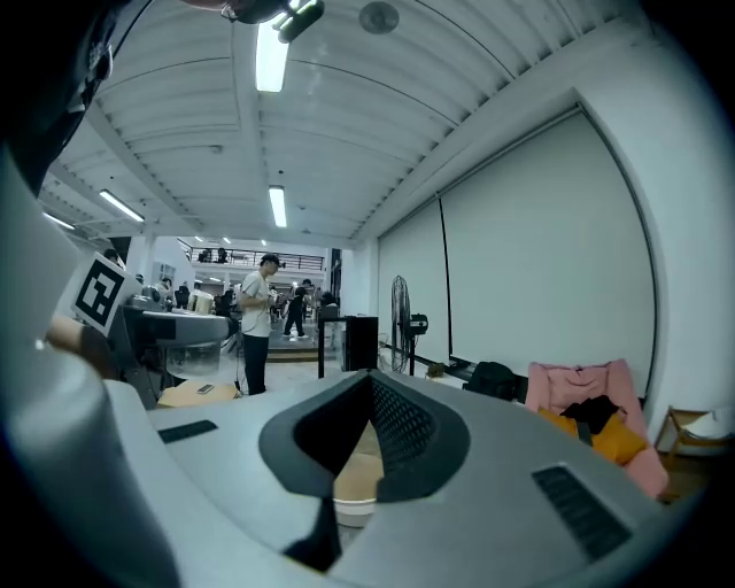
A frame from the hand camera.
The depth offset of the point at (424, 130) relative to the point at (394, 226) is -1.73 metres.
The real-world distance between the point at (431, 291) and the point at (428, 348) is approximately 0.76 metres.
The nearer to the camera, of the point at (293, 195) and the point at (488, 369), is the point at (488, 369).
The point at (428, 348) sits 2.14 metres from the camera.
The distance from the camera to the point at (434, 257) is 2.15 metres.
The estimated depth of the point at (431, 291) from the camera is 2.17 metres.
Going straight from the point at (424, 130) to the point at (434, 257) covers 1.50 metres.
